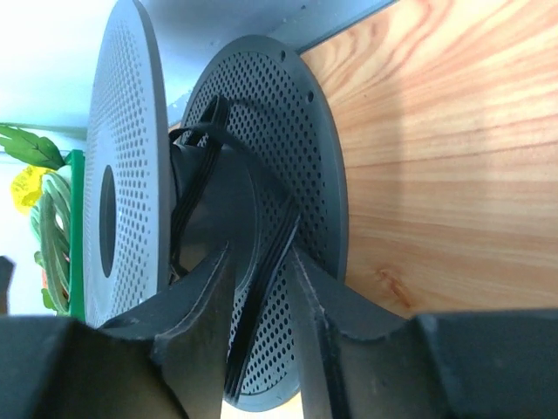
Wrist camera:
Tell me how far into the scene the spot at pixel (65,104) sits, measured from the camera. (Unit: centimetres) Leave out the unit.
36.5
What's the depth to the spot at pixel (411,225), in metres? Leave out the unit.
0.111
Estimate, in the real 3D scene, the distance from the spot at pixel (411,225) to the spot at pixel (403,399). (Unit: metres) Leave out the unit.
0.079
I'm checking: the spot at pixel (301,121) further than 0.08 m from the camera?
yes
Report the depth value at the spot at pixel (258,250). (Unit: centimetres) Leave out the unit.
16.9
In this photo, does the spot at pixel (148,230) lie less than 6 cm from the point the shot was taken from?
no
